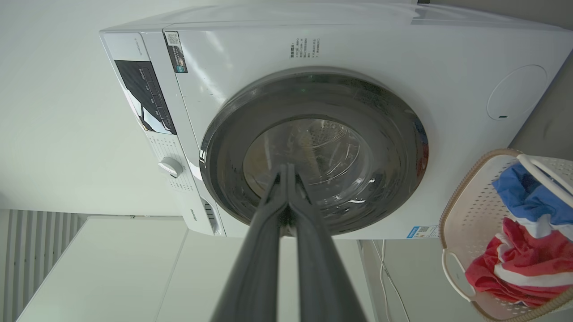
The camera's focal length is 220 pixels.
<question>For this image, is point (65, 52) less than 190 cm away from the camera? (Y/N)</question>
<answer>Y</answer>
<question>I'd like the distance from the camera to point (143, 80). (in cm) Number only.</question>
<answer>40.3</answer>
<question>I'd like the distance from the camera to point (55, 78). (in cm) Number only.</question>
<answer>107.5</answer>
